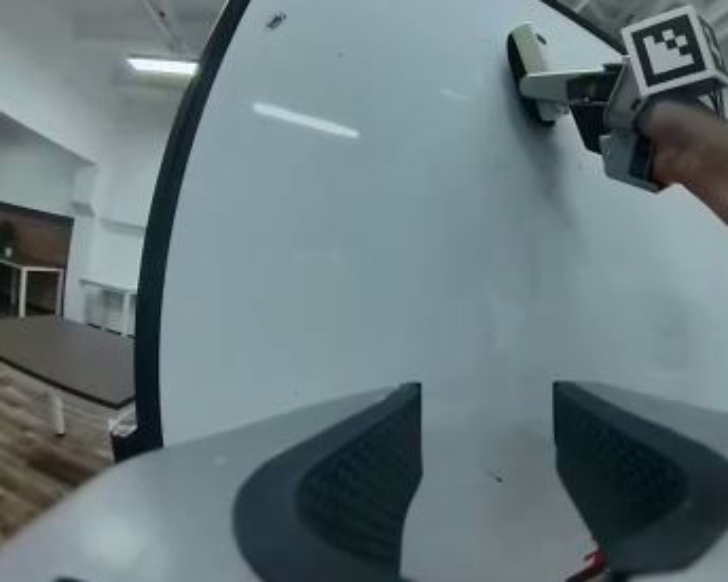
point <284, 341> distance to camera: 11 inches.
nearer item, point <333, 170> vs point <616, 299>: Point <333, 170>.
more distant: point <627, 197> or point <284, 37>: Point <627, 197>.
measured depth of point <375, 219>: 11 inches.
point <276, 352> range from camera: 11 inches.
